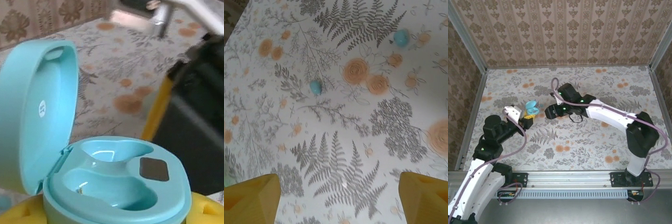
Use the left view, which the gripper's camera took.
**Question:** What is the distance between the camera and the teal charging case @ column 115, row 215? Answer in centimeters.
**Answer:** 6.8

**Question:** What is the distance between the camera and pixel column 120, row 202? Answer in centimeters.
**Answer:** 8.3

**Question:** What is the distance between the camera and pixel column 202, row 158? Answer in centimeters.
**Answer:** 16.0

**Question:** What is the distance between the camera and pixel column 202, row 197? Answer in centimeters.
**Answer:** 8.5

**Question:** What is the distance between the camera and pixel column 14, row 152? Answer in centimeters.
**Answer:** 6.7

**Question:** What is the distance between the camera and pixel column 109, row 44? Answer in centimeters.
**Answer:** 64.2

